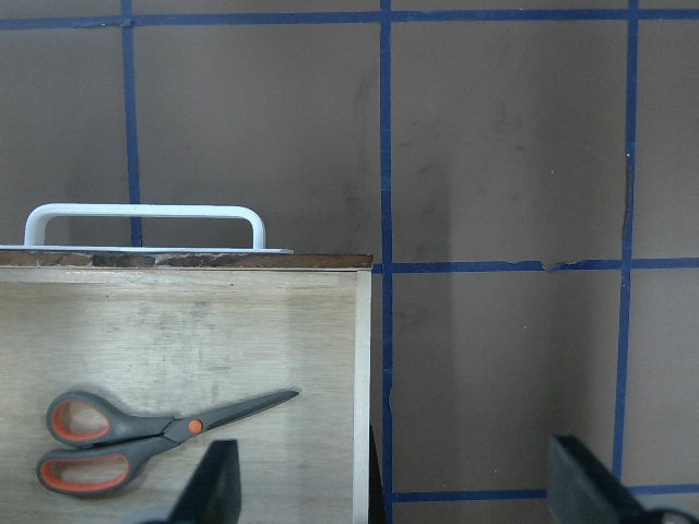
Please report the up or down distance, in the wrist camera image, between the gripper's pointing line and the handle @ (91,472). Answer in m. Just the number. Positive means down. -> +0.123
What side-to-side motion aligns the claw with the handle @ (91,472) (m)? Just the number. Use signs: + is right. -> -0.212
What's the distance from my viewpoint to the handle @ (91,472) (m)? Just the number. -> 0.385
